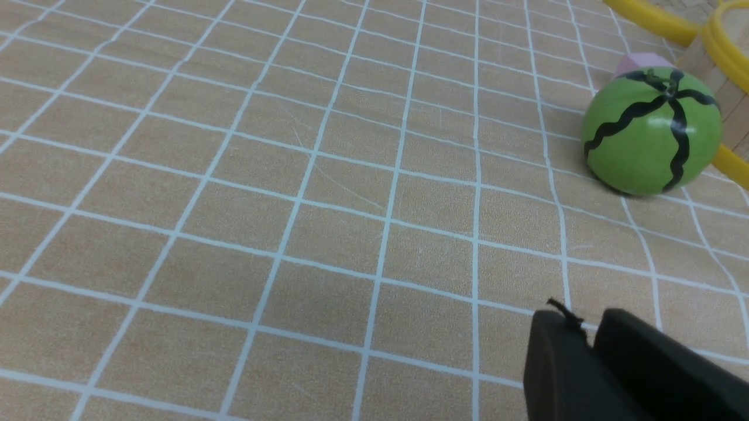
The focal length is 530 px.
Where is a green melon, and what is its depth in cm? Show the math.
Location: (653, 132)
Opposite edges: (606, 85), (695, 177)
Size in pixels = √((695 - 606)² + (177 - 85)²) = 128 px
Actual size ≈ 7.3 cm
Distance from the camera = focal length · actual size / size in pixels = 530 · 7.3 / 128 = 30.2 cm
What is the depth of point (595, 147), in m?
0.318
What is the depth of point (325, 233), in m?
0.261
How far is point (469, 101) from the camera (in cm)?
37.3
